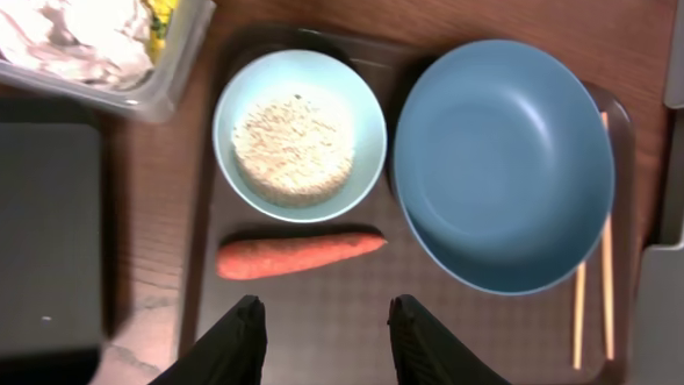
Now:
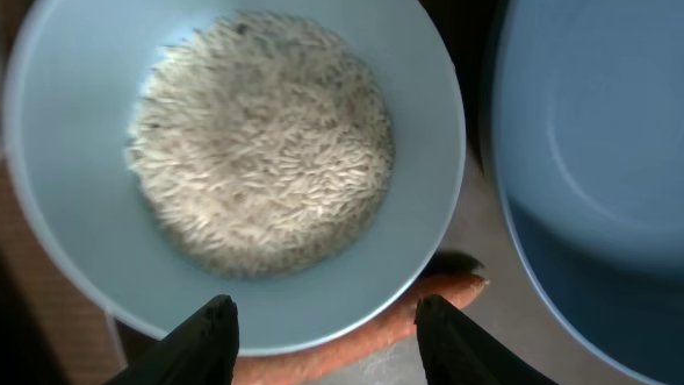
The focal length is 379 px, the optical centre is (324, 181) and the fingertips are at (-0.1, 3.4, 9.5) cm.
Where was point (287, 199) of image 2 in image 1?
[304, 170]
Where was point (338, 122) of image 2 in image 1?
[332, 144]
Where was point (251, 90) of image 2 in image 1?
[298, 121]
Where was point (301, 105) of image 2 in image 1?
[317, 133]
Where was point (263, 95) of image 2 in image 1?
[302, 125]
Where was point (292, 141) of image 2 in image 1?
[310, 146]
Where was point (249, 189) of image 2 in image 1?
[288, 160]
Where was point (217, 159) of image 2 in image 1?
[277, 145]
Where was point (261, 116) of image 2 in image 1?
[299, 133]
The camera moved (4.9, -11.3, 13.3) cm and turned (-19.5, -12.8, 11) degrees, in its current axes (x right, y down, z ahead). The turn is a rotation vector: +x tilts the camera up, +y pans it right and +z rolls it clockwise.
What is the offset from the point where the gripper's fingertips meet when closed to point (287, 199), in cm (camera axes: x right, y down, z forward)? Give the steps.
Match in image 1: (304, 170)
Lens distortion: small
With the camera's turn undone = (304, 170) rotated by (19.5, 12.8, -11) degrees = (376, 29)
Disparity in y = 29 - 199 = -170 px
Pixels from centre = 29 - 181 = -152 px
Depth = (focal length · move down - pixels from centre · move ahead) / disparity = (379 · (-11.3) - (-152) · 13.3) / (-170) = (-4282.7 - (-2021.6)) / (-170) = -2261.1 / (-170) = 13.3 cm
Right of the camera = (x - centre x) · depth / focal length = (287 - 324) · 13.3 / 379 = -1.3 cm
Down from the camera = (y - centre y) · depth / focal length = (199 - 181) · 13.3 / 379 = 0.6 cm
From the fingertips = (right, down, depth) - fingertips = (-1.3, 0.6, 13.3) - (-0.1, 3.4, 9.5) = (-1.2, -2.8, 3.8) cm
If I closed now, would that point be between the fingertips? no
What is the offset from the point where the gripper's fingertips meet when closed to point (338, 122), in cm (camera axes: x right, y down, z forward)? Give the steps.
Match in image 1: (332, 144)
Lens distortion: small
With the camera's turn undone = (332, 144) rotated by (19.5, 12.8, -11) degrees = (402, -9)
Disparity in y = -9 - 122 = -131 px
Pixels from centre = -9 - 181 = -190 px
Depth = (focal length · move down - pixels from centre · move ahead) / disparity = (379 · (-11.3) - (-190) · 13.3) / (-131) = (-4282.7 - (-2527)) / (-131) = -1755.7 / (-131) = 13.4 cm
Right of the camera = (x - centre x) · depth / focal length = (338 - 324) · 13.4 / 379 = 0.5 cm
Down from the camera = (y - centre y) · depth / focal length = (122 - 181) · 13.4 / 379 = -2.1 cm
From the fingertips = (right, down, depth) - fingertips = (0.5, -2.1, 13.4) - (-0.1, 3.4, 9.5) = (0.6, -5.5, 3.9) cm
If I closed now, would that point be between the fingertips? no
